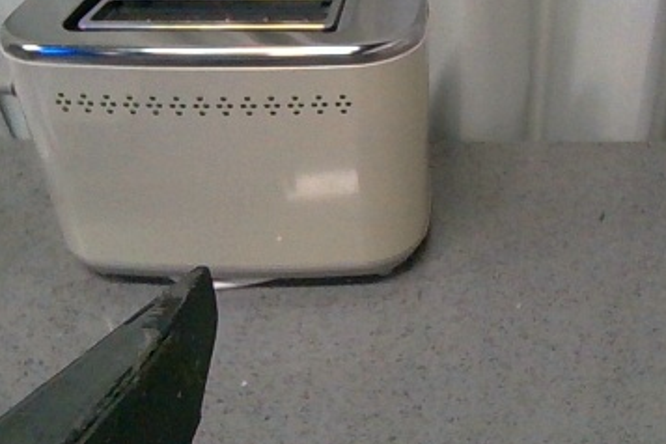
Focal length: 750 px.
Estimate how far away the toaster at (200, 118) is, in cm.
44.2
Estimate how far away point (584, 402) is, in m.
0.42
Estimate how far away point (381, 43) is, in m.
0.41
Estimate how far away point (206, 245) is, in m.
0.48
